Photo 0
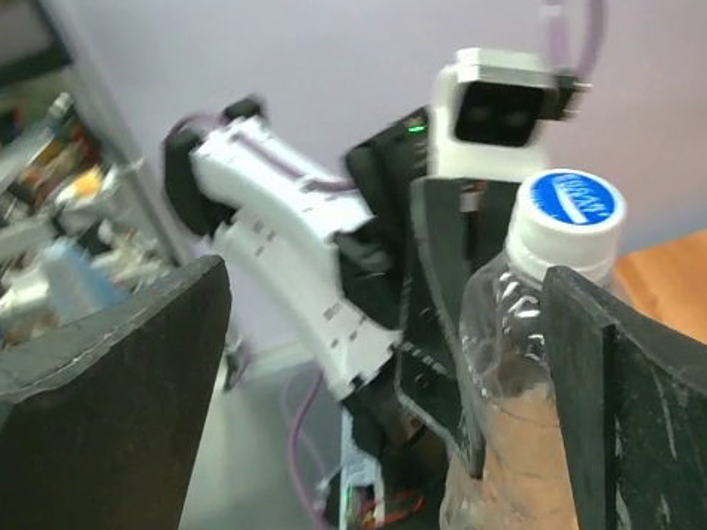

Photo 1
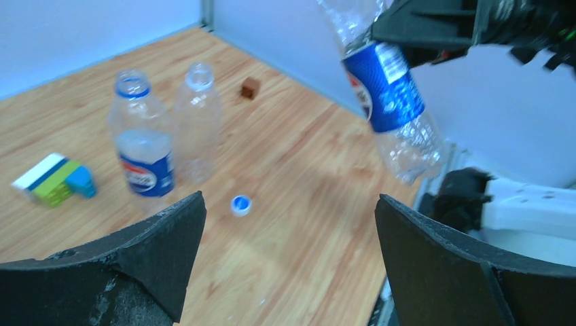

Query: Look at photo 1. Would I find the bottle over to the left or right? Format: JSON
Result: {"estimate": "right"}
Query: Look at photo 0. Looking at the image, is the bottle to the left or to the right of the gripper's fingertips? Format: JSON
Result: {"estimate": "right"}
